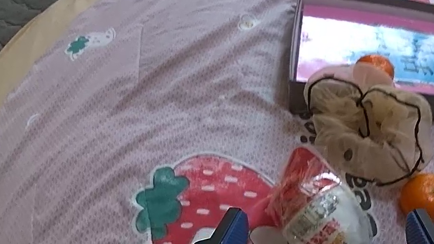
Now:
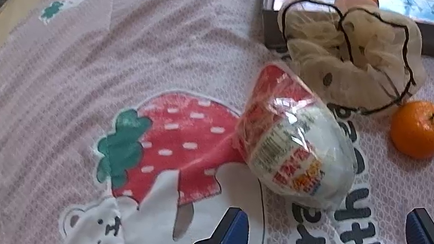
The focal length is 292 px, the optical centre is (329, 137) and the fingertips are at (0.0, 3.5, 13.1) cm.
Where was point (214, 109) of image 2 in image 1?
[246, 174]
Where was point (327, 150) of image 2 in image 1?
[349, 225]
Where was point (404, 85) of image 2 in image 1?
[414, 161]
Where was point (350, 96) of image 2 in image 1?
[366, 169]
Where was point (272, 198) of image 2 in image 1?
out of view
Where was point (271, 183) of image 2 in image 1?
out of view
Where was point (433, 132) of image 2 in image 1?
out of view
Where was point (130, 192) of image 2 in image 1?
out of view
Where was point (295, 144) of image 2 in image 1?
[324, 222]
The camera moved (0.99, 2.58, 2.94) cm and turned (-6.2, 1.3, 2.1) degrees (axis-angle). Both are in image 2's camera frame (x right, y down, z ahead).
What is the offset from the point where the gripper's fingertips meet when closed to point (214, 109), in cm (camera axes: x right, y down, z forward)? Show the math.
Match in image 1: (246, 174)
Lens distortion: too large to triangulate
Depth by eye: about 18.4 cm
Right of the camera: about -7.7 cm
Down from the camera: about -1.9 cm
Offset = (right, down, depth) - fingertips = (-7.7, -1.9, 18.4) - (0.0, 3.5, 13.1) = (-7.7, -5.4, 5.3) cm
Would the fingertips close on that exact spot? no
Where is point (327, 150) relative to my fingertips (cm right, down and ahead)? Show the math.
Match in image 1: (349, 225)
Lens distortion: too large to triangulate
Depth by eye: about 13.2 cm
Right of the camera = (x - centre x) * depth / focal length = (327 - 329) * 13.2 / 292 = -0.1 cm
Down from the camera = (y - centre y) * depth / focal length = (150 - 137) * 13.2 / 292 = 0.6 cm
Offset = (right, down, depth) - fingertips = (-0.1, 0.6, 13.2) - (0.0, 3.5, 13.1) = (-0.1, -2.9, 0.1) cm
Would the fingertips close on that exact spot? no
